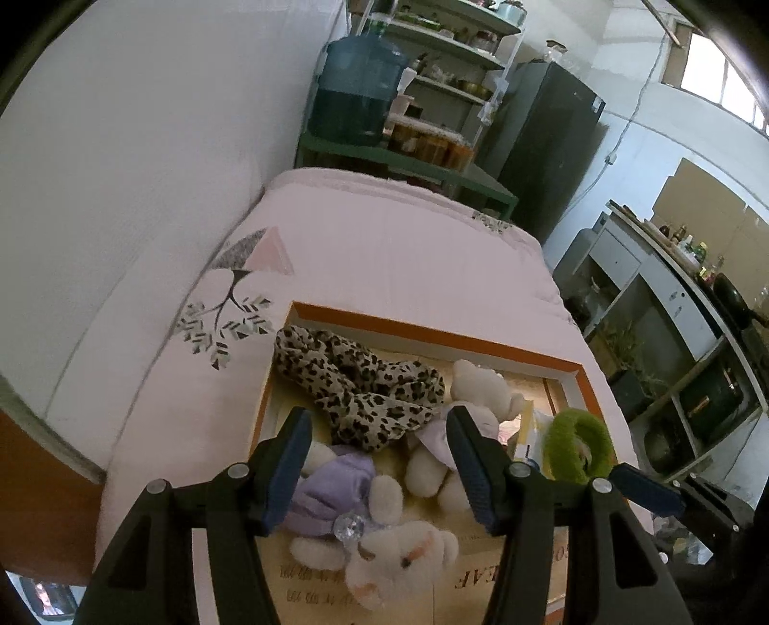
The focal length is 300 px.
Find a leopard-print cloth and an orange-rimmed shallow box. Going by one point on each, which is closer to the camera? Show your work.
Leopard-print cloth: pixel (375, 400), depth ≈ 17.3 cm
Orange-rimmed shallow box: pixel (556, 378), depth ≈ 28.1 cm
Compare the depths: 17.3 < 28.1
Closer: leopard-print cloth
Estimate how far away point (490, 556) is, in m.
0.146
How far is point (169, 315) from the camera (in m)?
0.214
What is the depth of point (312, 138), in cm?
77.1
